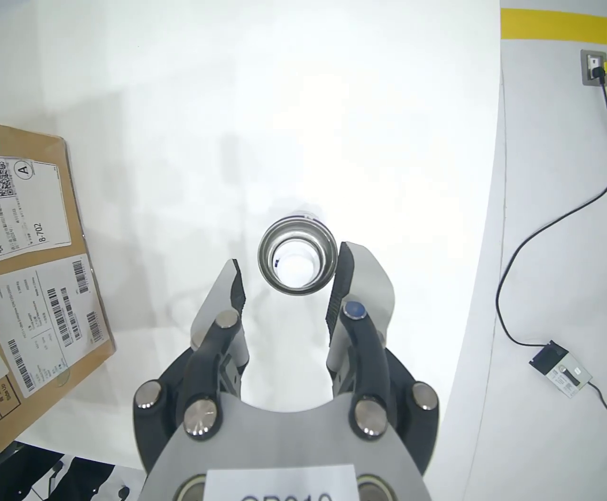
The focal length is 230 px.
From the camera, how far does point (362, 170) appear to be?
0.657 ft

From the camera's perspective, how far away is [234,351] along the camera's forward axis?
0.279 feet

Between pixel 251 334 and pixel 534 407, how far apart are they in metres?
1.413

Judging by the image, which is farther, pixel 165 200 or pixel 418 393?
pixel 165 200

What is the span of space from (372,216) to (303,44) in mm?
155

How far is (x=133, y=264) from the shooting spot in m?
0.234

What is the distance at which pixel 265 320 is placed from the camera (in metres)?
0.243

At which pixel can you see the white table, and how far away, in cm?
[332,117], 19.0 cm

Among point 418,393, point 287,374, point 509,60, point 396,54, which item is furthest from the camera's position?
point 509,60

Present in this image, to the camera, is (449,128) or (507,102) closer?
(449,128)

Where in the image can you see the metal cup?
(298, 259)

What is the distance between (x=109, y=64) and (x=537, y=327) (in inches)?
52.91

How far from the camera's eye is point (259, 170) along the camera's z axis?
20.4 centimetres

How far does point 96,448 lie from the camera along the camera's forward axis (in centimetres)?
31.4

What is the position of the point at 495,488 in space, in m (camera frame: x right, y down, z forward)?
(1.031, 1.221, 1.067)

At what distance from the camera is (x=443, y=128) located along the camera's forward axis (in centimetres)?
18.8

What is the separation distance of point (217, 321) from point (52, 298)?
21.2 cm

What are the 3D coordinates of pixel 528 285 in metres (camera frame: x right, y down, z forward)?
(0.838, 0.117, 0.794)

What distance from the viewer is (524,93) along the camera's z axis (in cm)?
67.0
